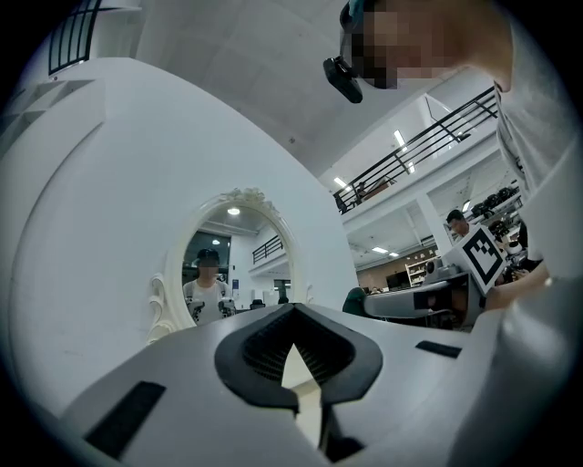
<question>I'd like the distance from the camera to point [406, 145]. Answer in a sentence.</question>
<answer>From where the picture was taken, point [406, 145] is about 2.62 meters away.</answer>
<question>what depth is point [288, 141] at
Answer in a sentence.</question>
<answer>Measured from the camera, point [288, 141] is 4.39 meters away.</answer>
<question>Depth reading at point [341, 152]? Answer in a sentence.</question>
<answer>The range from the camera to point [341, 152] is 4.38 meters.</answer>
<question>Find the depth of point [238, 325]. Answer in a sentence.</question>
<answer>The image puts point [238, 325] at a depth of 0.07 meters.</answer>
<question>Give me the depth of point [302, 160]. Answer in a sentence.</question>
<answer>The z-distance from the camera to point [302, 160] is 4.93 meters.</answer>
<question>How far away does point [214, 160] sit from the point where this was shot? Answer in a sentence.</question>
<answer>The z-distance from the camera to point [214, 160] is 0.63 meters.</answer>
